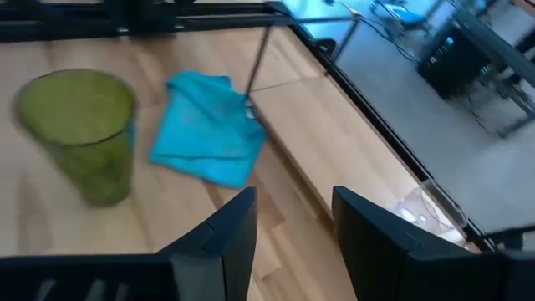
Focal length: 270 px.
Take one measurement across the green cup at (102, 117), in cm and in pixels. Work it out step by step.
True span ~ 8.8 cm
Endpoints: (54, 158), (132, 93)
Span in pixels = sqrt((132 - 54)**2 + (158 - 93)**2) = 102 px
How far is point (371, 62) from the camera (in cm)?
261.4
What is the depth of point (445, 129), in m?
2.353
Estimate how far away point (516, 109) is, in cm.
271.4
